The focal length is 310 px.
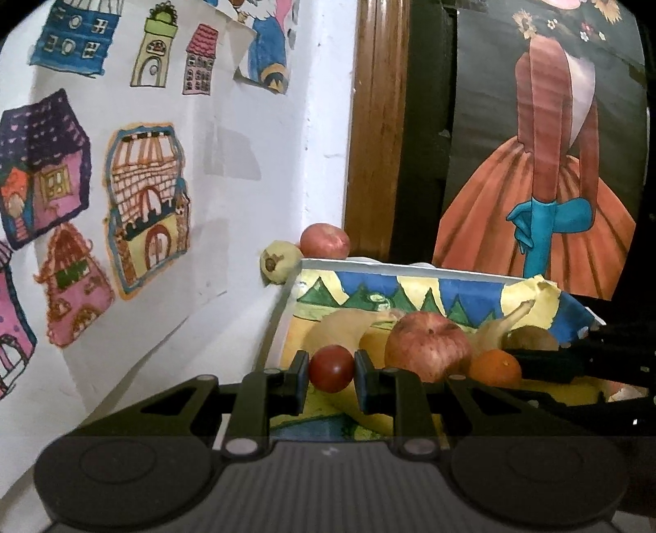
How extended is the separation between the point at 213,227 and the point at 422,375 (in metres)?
0.20

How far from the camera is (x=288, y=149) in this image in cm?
37.6

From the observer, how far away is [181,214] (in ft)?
0.65

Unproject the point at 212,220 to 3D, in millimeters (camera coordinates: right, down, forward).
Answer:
(-101, -54, 242)

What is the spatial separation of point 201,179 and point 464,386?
0.734 feet

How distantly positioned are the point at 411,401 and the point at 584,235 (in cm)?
79.0

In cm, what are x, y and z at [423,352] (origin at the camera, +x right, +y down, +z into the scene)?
(5.9, 4.3, 18.2)

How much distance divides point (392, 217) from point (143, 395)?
0.40 metres

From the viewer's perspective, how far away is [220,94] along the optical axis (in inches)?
8.16

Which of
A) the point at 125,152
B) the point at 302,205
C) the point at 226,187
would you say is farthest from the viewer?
the point at 302,205

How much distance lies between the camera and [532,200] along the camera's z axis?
564 millimetres

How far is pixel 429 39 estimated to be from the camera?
1.536 ft

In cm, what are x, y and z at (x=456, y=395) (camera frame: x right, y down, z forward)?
(3.8, 3.4, 8.3)

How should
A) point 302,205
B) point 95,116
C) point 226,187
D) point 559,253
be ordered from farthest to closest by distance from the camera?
1. point 559,253
2. point 302,205
3. point 226,187
4. point 95,116

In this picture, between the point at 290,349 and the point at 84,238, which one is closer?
the point at 84,238

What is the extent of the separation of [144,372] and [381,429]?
6.56 inches

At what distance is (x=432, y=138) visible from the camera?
56.7 cm

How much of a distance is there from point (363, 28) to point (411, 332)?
434 mm

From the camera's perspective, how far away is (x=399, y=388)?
0.304ft

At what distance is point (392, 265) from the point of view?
1.198 feet

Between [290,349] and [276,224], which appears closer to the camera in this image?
[290,349]

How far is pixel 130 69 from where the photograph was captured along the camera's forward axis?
113 millimetres
